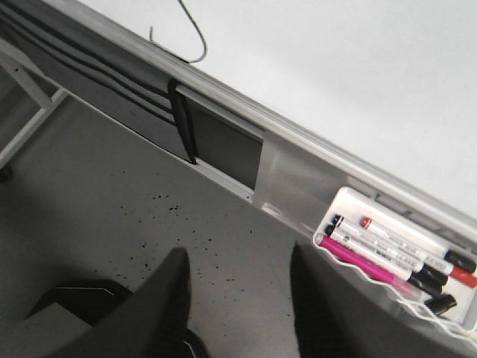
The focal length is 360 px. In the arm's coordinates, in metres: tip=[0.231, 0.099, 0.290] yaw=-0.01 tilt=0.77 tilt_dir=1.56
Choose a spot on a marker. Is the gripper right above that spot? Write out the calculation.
Marker: at (352, 242)
Going straight down, the gripper lands at: (242, 325)
Offset right in the image ≈ 0.130 m
Offset up in the image ≈ 0.075 m
Image right, in the arm's axes = (cos(yaw), sin(yaw)) = (cos(-0.01), sin(-0.01)) = (1.000, -0.010)
Image up, in the arm's axes = (-sin(yaw), cos(yaw)) = (0.010, 1.000)
Move = offset right × image right + offset up × image up = 0.130 × (1.000, -0.010) + 0.075 × (0.010, 1.000) = (0.131, 0.074) m
Goal = tip + move = (0.231, 0.099) + (0.131, 0.074) = (0.362, 0.173) m
Length of the move = √(0.131² + 0.074²) = 0.150 m
Lined up (within 0.02 m)? 0.150 ≥ 0.02, so no
